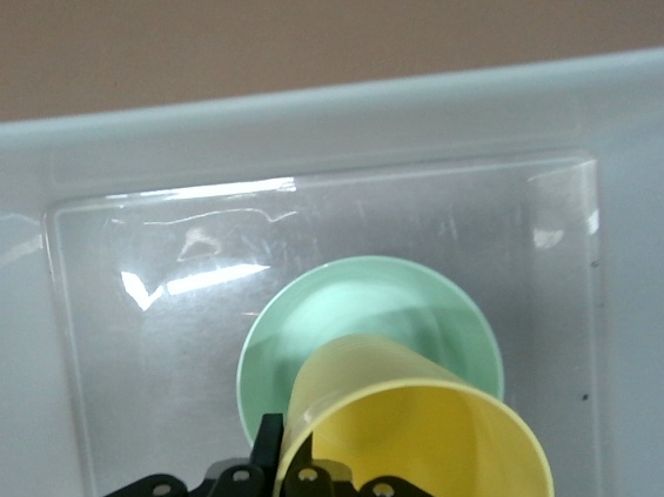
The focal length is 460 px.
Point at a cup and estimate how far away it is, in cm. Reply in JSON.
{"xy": [384, 411], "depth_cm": 21.6}
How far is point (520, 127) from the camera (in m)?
0.192
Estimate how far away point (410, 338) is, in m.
0.244
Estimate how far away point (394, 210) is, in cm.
24.5
